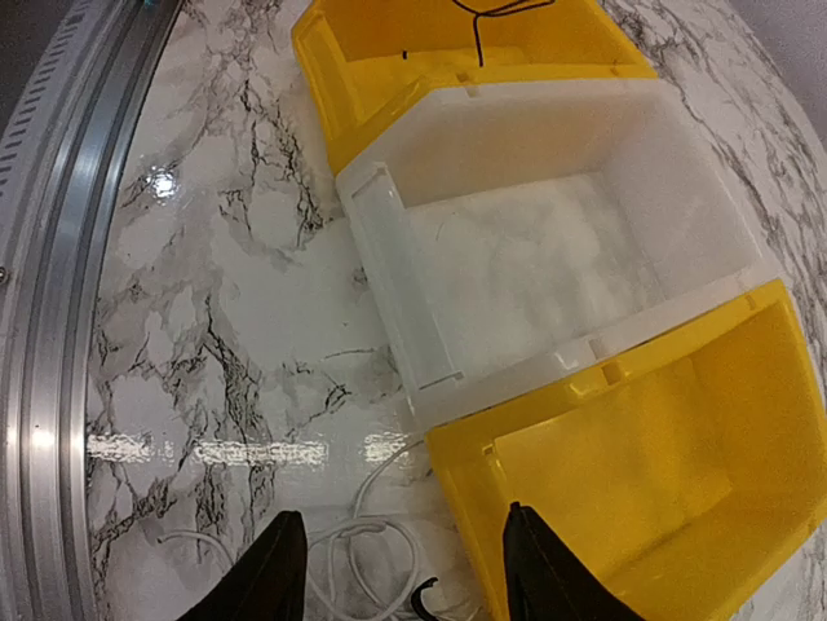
Input: From the gripper, is the yellow bin near [673, 462] toward the right or left edge of the image?
Output: Right
Input: Does the white bin near [544, 225] show up to the right of the hand in the frame?
Output: Yes
Input: Which way does the white bin near [544, 225] have to go in the picture to reach the yellow bin near [673, 462]? Up or down?
Output: Down
Input: Would the gripper's fingertips be past the yellow bin near [673, 462] after a 10 cm push forward?
Output: Yes
